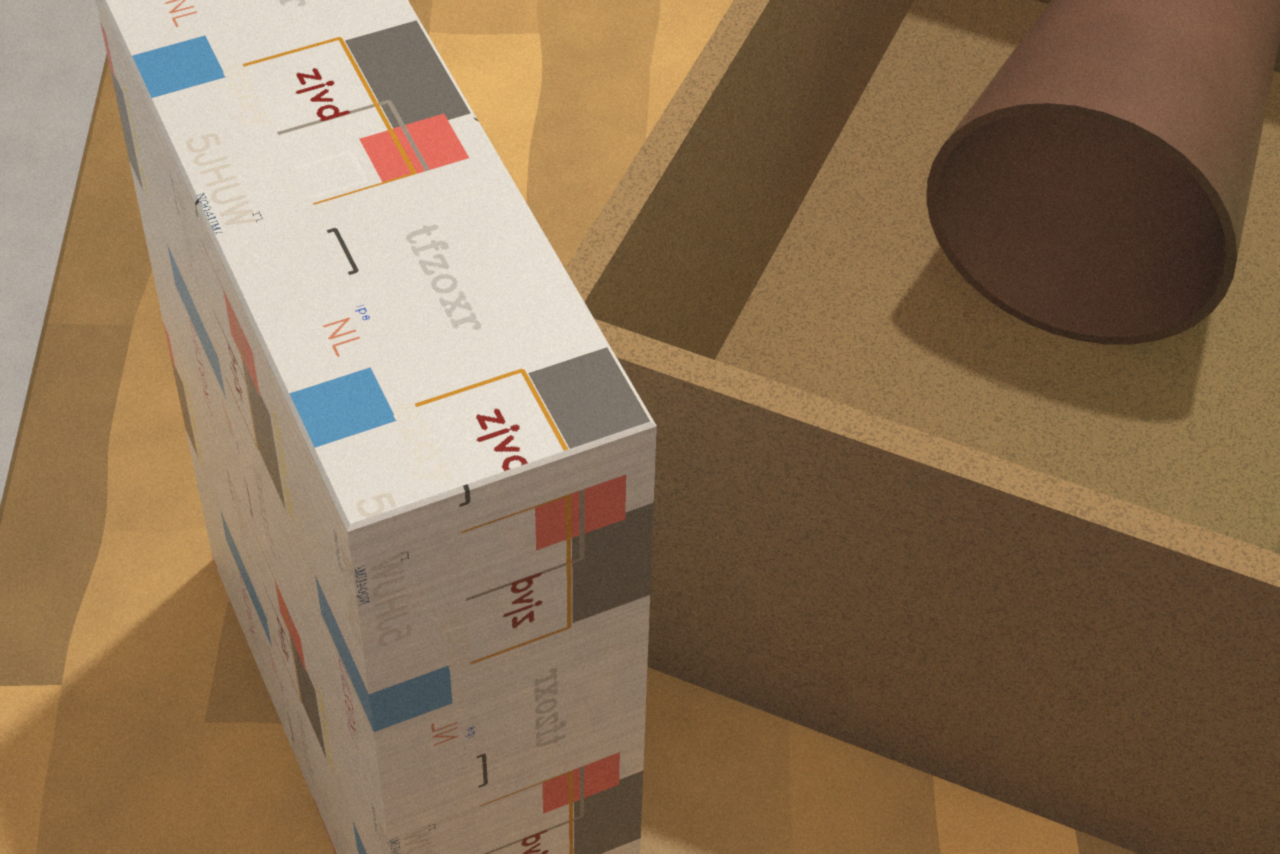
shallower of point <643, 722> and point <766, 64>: Point <643, 722>
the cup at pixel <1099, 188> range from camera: 0.715 m
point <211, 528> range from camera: 0.615 m
